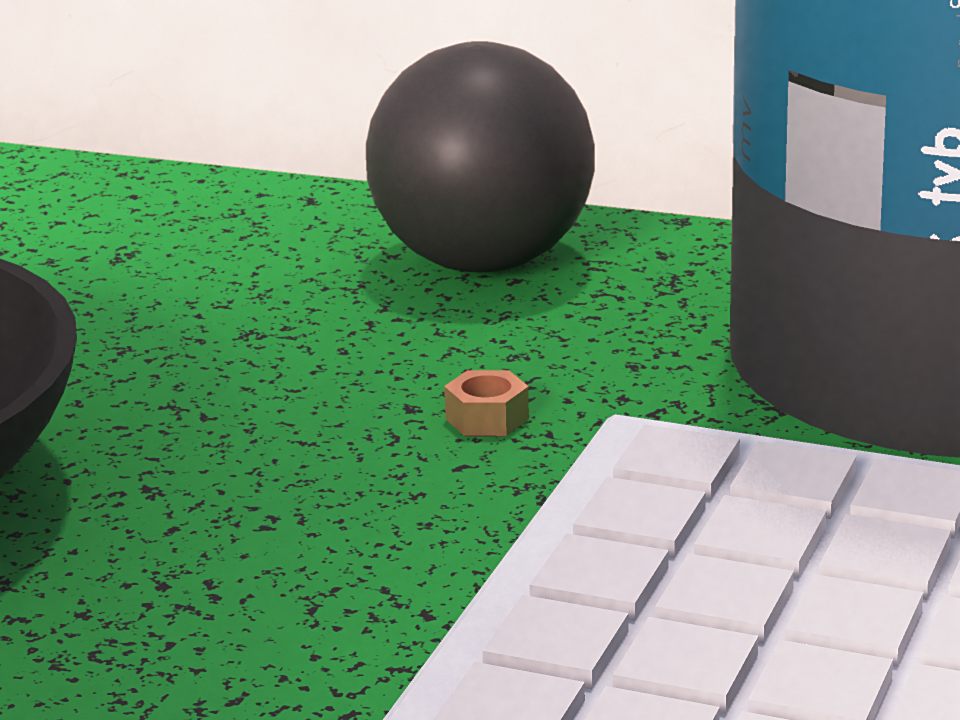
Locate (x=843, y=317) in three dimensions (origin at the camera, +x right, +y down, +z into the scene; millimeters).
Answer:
(62, -7, 445)

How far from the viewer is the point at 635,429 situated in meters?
0.428

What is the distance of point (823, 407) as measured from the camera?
45.5 cm

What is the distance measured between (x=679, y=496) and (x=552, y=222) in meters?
0.116

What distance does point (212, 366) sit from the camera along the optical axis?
0.487m

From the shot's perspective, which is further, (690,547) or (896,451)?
(896,451)

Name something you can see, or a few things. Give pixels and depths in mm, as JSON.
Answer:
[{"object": "ball", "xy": [480, 156], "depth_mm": 495}]

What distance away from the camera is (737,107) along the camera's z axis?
461 mm

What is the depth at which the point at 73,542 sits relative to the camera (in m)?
0.428

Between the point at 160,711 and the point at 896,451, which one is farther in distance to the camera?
the point at 896,451

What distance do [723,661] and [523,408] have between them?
111 mm

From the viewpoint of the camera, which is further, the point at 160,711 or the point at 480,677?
the point at 160,711

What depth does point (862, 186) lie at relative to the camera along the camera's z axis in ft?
1.421

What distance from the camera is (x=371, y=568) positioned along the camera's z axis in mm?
418

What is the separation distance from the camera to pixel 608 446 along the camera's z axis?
1.388 feet

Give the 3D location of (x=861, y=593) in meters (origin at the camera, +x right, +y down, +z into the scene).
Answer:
(0.054, 0.033, 0.374)

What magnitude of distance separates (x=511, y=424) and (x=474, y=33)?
492 mm

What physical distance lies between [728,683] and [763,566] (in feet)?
0.105
